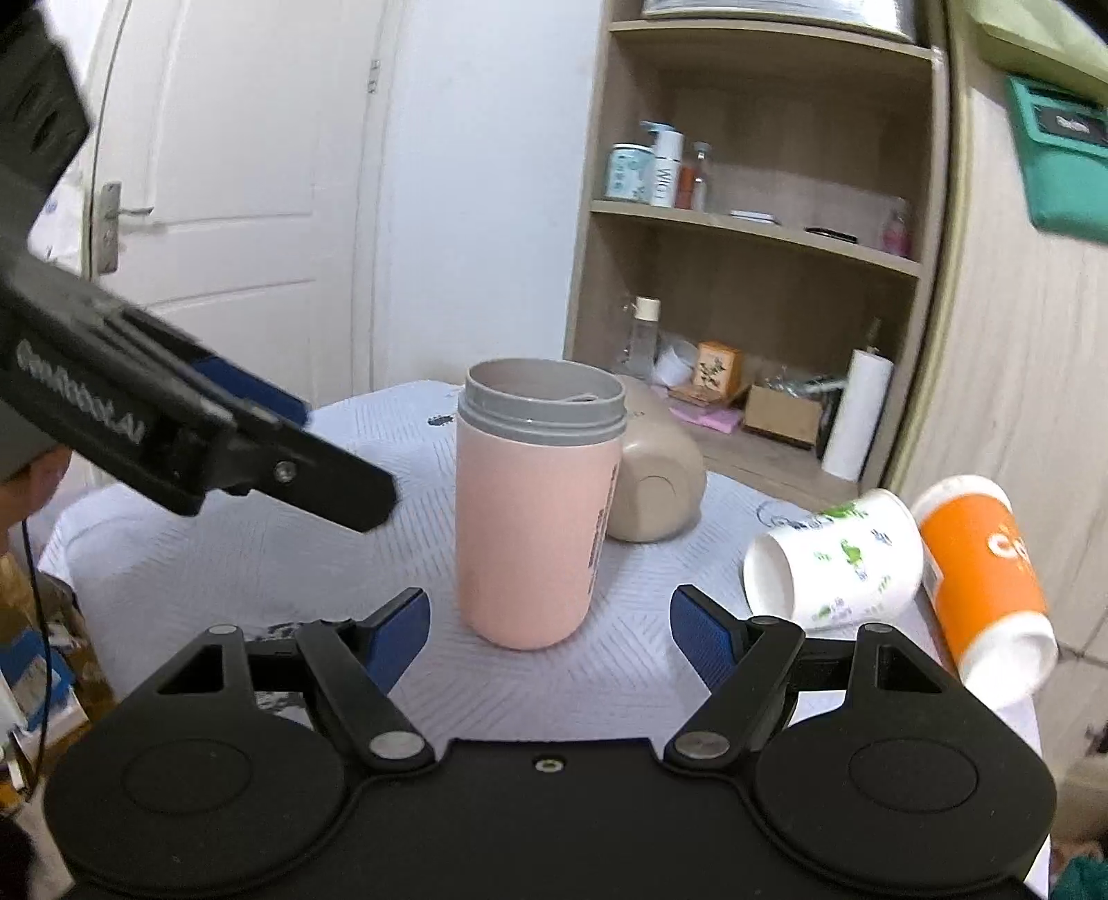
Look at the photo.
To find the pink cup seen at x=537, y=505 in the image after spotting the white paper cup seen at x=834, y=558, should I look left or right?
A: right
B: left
B
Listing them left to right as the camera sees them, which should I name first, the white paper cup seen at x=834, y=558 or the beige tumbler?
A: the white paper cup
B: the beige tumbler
B
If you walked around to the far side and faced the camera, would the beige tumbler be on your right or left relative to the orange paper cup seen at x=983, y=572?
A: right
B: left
A
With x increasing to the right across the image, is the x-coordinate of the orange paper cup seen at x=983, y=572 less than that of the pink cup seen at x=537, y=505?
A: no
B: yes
A
